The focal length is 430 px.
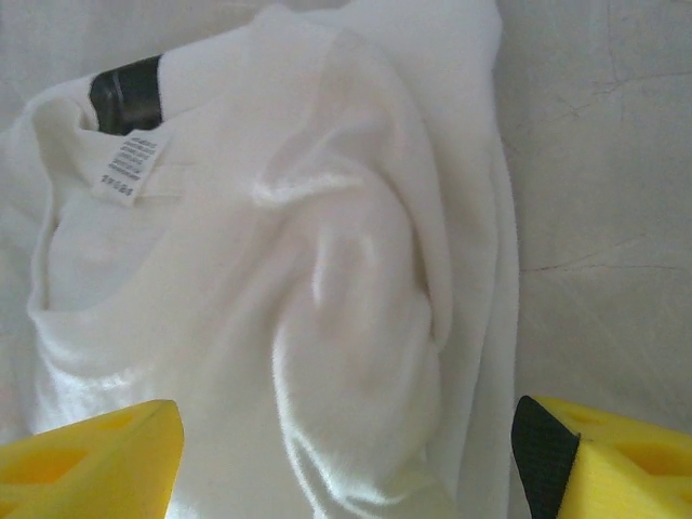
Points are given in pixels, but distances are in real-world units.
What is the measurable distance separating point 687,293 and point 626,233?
0.055ft

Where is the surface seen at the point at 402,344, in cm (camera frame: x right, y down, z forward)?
(1.4, 1.9, 9.8)

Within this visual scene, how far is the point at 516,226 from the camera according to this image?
106 millimetres

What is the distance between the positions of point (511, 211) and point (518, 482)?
72mm

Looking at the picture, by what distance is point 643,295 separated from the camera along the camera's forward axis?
9.3 centimetres

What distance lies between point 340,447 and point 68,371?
0.105 m

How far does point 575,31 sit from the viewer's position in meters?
0.094

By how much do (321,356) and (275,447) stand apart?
42mm

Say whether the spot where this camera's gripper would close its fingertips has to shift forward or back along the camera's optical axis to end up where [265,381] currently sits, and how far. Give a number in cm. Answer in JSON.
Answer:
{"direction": "forward", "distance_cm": 2.7}

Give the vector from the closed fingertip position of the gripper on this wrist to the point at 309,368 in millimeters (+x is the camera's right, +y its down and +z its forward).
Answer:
(-9, -10, 6)

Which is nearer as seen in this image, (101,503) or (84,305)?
(101,503)

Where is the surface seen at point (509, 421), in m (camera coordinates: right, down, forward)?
(0.043, 0.041, 0.108)

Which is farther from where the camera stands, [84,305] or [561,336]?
[84,305]

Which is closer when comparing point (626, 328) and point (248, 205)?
point (626, 328)

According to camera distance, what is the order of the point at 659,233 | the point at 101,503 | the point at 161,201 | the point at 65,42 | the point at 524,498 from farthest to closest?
the point at 65,42, the point at 161,201, the point at 524,498, the point at 659,233, the point at 101,503

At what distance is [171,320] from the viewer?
0.127m

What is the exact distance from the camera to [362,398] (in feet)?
0.315

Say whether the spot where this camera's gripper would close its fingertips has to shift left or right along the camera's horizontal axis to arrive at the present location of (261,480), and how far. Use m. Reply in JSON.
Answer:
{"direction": "left", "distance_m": 0.025}

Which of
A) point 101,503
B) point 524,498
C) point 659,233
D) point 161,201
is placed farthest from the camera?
point 161,201

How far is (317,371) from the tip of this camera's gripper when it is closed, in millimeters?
13

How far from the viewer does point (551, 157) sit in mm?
100

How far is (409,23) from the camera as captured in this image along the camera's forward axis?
0.357ft

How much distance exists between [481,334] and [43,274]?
16.3 cm

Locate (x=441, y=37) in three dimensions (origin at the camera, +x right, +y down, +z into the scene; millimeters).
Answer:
(25, -55, 105)

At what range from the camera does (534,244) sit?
0.104 metres

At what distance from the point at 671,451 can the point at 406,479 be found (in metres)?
0.054

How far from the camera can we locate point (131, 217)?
0.147m
